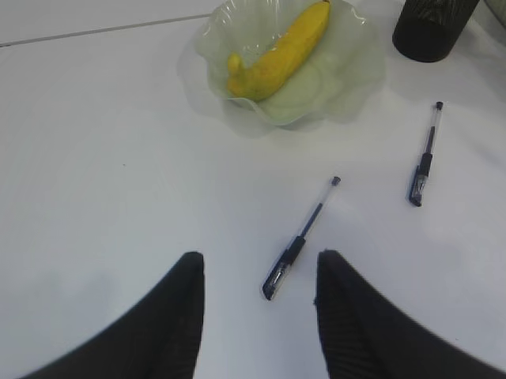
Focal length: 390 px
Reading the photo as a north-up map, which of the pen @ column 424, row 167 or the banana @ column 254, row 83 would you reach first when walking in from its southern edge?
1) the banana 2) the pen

2

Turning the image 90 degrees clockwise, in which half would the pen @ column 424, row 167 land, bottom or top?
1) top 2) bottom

2

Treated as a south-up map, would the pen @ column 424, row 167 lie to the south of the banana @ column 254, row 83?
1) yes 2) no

2

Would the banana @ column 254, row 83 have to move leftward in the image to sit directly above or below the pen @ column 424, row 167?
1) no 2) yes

1

